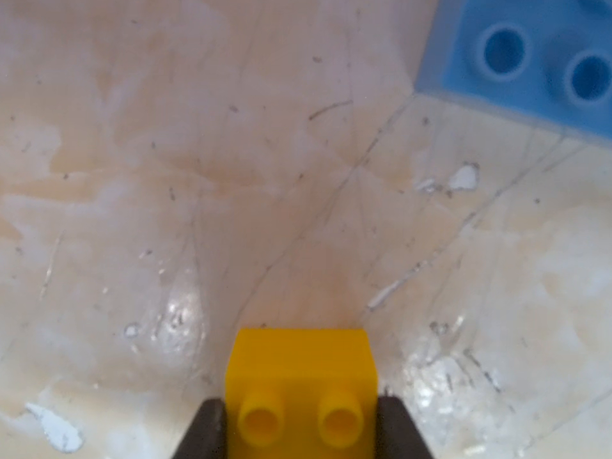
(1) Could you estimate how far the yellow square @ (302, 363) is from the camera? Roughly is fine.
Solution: 10 centimeters
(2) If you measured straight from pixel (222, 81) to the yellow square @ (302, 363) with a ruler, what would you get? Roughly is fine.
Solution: 6 centimeters
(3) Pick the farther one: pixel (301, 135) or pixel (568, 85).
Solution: pixel (301, 135)
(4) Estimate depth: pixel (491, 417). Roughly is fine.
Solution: 12 centimeters
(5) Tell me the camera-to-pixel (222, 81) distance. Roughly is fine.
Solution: 10 centimeters
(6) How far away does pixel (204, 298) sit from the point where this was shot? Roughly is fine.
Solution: 11 centimeters
